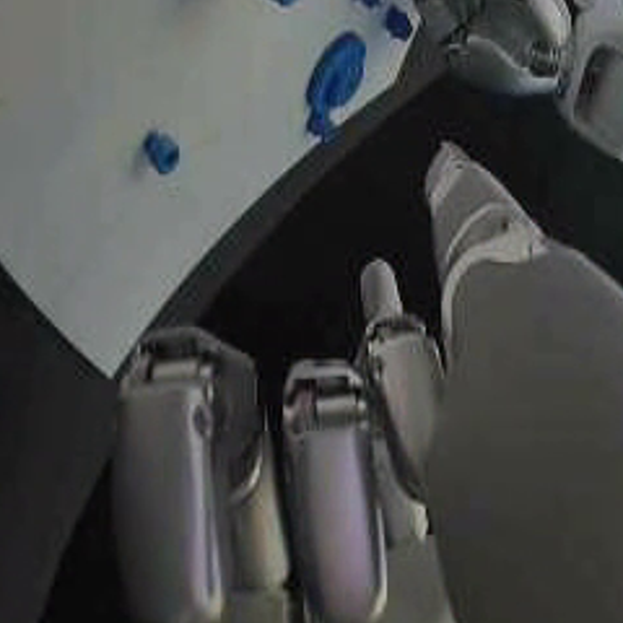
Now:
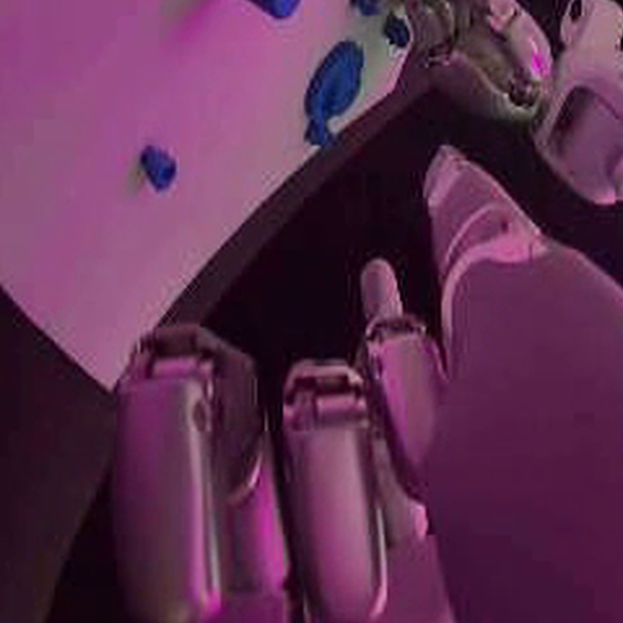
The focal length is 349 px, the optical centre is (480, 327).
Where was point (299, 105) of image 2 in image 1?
[301, 96]
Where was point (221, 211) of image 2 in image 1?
[223, 201]
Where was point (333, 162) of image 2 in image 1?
[334, 155]
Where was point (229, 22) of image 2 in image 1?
[234, 9]
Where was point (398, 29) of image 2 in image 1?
[400, 22]
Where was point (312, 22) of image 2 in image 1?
[316, 11]
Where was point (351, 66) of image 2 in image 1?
[353, 58]
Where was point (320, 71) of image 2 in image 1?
[323, 62]
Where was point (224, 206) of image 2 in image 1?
[226, 195]
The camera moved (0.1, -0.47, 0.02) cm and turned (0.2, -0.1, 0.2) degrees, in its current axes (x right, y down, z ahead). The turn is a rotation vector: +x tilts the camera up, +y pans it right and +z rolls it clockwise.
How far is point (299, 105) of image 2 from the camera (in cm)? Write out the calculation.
Match in image 1: (301, 96)
Lens distortion: too large to triangulate
Depth by eye ≈ 22.7 cm
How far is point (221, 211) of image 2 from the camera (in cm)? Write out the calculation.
Match in image 1: (223, 201)
Lens distortion: too large to triangulate
Depth by eye ≈ 20.8 cm
